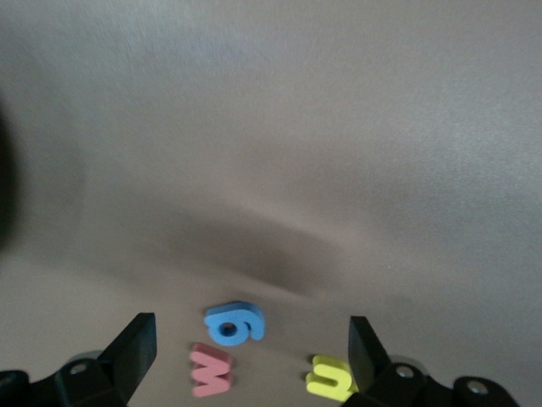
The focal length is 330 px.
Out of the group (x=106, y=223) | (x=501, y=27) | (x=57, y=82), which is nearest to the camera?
(x=501, y=27)

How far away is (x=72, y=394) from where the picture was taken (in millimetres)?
91

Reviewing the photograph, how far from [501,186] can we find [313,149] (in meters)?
0.096

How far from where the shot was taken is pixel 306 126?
0.535ft

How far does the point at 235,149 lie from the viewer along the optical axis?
16.9cm

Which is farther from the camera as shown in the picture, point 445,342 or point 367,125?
point 445,342

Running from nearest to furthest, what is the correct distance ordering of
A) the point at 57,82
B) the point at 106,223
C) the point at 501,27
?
1. the point at 501,27
2. the point at 57,82
3. the point at 106,223

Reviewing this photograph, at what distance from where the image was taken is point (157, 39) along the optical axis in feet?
0.515

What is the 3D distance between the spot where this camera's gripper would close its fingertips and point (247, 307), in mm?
28

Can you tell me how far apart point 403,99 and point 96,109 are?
0.506ft

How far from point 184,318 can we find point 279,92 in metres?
0.143

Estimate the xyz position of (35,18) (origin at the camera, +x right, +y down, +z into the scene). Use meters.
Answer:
(-0.116, -0.092, 0.159)

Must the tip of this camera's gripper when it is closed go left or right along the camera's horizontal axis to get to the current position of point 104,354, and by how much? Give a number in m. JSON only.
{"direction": "left", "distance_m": 0.050}

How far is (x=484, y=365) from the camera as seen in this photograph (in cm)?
19.5

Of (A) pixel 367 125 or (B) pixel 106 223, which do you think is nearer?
(A) pixel 367 125

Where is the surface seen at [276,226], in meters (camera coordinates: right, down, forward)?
(0.002, 0.011, 0.179)

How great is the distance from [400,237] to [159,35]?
0.521 feet

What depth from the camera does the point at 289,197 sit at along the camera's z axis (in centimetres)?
17.4

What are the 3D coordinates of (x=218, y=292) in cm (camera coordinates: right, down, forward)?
(-3.3, 5.0, 19.4)

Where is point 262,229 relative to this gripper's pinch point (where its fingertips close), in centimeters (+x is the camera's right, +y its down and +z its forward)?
(0.4, -5.0, 1.6)

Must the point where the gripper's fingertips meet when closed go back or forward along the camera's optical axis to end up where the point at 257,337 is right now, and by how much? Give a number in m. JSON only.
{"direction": "forward", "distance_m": 0.029}

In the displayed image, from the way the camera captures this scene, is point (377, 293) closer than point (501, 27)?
No

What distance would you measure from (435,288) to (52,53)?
0.776ft

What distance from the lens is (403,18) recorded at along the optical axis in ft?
0.479

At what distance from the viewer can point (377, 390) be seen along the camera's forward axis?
9.3cm

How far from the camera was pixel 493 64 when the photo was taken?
149 mm
